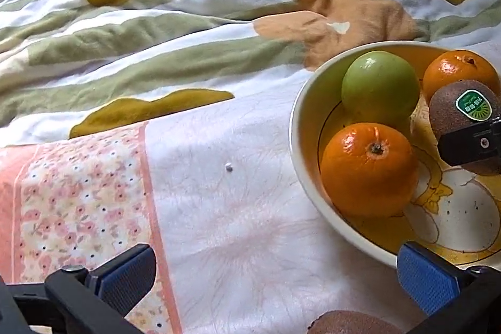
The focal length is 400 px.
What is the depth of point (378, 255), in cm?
19.9
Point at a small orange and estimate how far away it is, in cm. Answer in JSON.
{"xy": [459, 64], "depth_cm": 26.1}
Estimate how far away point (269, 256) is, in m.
0.239
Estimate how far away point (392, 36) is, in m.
0.659
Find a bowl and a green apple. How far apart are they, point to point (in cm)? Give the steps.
Bowl: pixel (500, 221), depth ≈ 23.7 cm
Green apple: pixel (378, 86), depth ≈ 25.5 cm
Difference across the image ≈ 12.4 cm
Depth difference = 25.5 − 23.7 = 1.8 cm
Total distance = √(difference across the image² + depth difference²) = √(12.4² + 1.8²) = 12.5 cm
